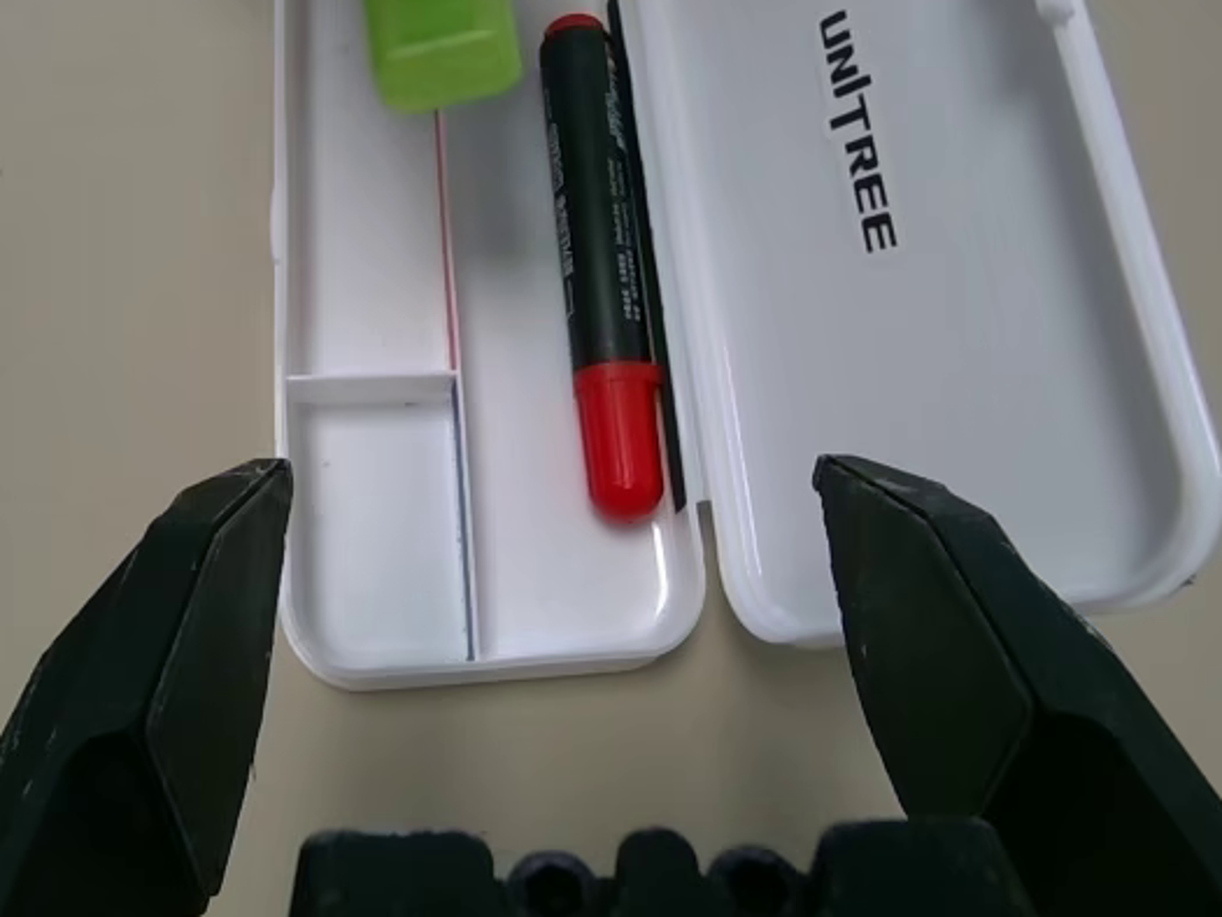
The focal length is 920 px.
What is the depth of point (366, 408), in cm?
20.3
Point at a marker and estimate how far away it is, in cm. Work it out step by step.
Pixel: (620, 380)
Edge pixels: (562, 272), (638, 263)
Span in pixels = sqrt((638 - 562)^2 + (272 - 263)^2) = 77 px
Real span: about 1.7 cm
Depth = focal length * real span / span in pixels = 920 * 1.7 / 77 = 20.3 cm
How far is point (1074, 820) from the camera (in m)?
0.074
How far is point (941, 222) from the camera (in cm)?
16.1
